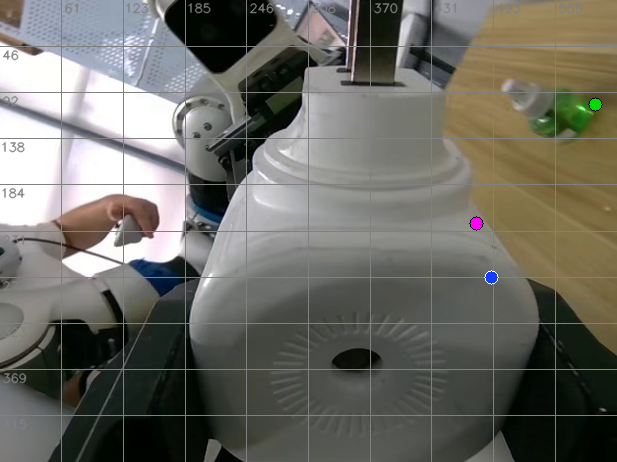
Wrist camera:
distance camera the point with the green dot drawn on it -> 0.381 m
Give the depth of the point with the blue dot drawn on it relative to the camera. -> 0.062 m
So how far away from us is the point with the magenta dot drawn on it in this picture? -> 0.068 m
